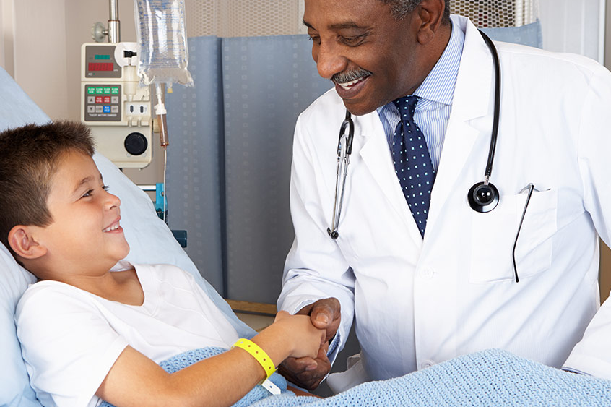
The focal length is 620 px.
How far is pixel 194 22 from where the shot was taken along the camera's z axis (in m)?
2.52

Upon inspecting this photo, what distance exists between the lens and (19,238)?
3.78ft

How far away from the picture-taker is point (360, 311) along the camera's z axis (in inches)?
60.2

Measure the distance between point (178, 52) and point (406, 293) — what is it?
1.07m

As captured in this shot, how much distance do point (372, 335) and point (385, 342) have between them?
35 millimetres

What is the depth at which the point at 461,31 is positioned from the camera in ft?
5.10

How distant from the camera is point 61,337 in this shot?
38.7 inches

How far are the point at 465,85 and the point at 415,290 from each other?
0.48m

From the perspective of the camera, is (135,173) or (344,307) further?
(135,173)

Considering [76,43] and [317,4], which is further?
[76,43]

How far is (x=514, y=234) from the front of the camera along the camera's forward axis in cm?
136

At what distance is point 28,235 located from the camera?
115 centimetres

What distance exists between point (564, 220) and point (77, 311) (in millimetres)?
1038

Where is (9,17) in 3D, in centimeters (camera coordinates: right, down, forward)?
(-131, -82, 274)

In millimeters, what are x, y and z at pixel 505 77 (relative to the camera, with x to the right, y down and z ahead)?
(465, -292, 1442)

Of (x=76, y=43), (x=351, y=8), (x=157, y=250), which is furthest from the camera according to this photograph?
(x=76, y=43)

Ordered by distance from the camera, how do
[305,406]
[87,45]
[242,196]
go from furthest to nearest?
[242,196] > [87,45] > [305,406]

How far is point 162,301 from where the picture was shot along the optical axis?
1.26 meters

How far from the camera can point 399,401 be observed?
1022 millimetres

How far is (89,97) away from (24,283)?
104 centimetres

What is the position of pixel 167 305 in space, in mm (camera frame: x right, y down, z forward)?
(-279, 206, 1256)

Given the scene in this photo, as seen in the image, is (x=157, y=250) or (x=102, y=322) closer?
(x=102, y=322)

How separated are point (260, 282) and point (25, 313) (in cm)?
163
